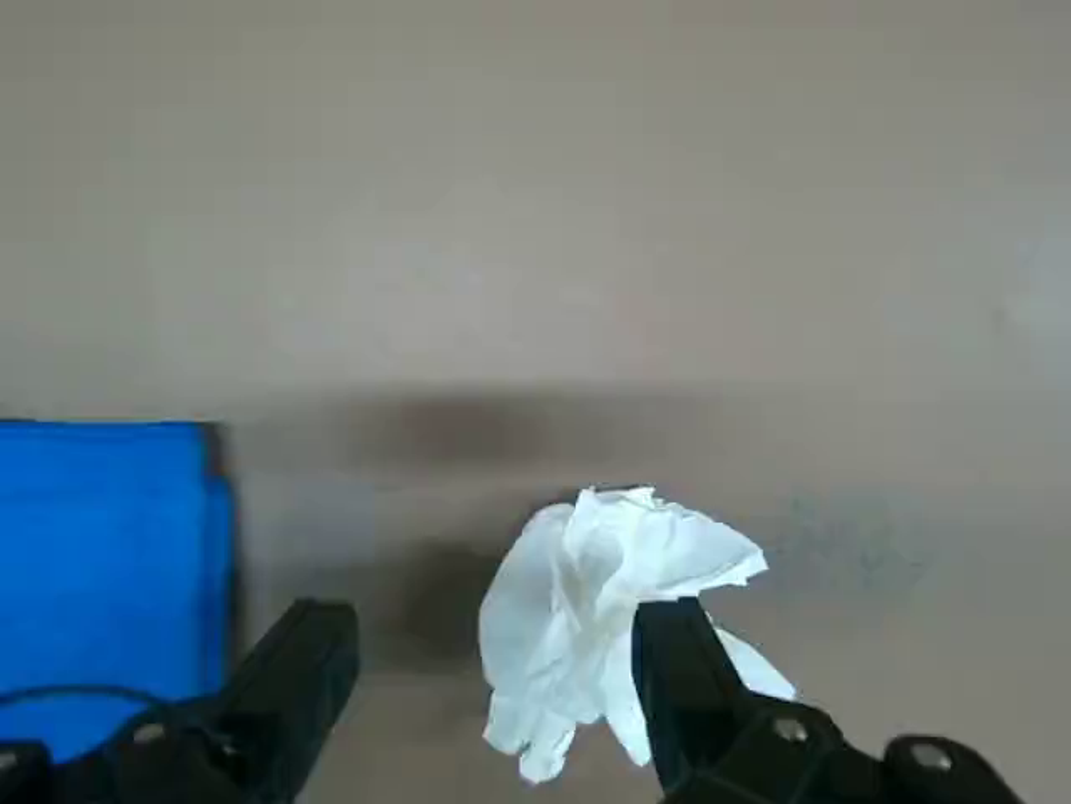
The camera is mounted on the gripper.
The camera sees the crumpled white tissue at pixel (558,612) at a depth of 22 centimeters.
